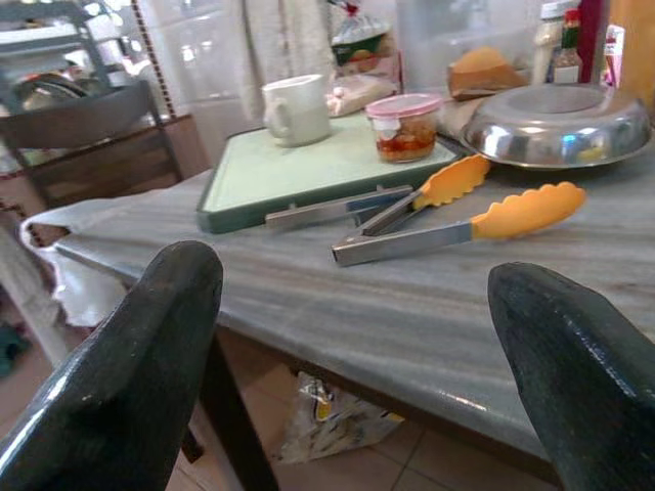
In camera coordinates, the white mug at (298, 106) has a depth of 55.4 cm.
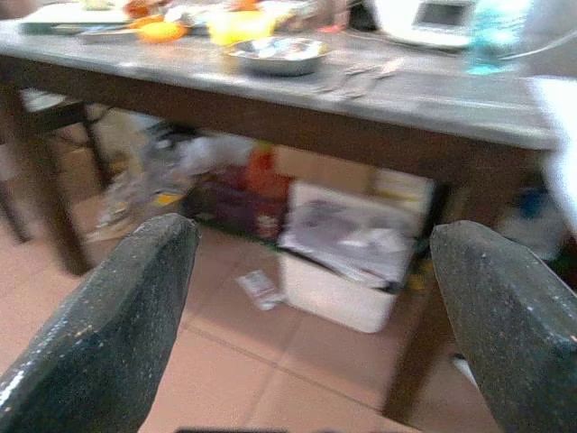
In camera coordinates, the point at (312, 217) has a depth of 102.5 cm.
